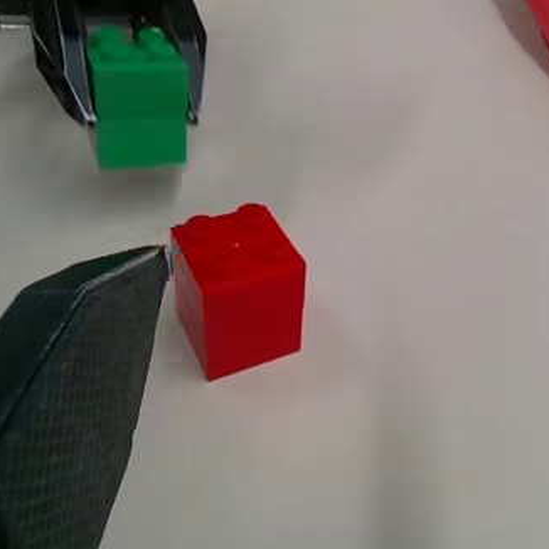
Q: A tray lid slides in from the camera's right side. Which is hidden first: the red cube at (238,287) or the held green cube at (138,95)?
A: The red cube
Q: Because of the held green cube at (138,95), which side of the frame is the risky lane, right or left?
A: Left
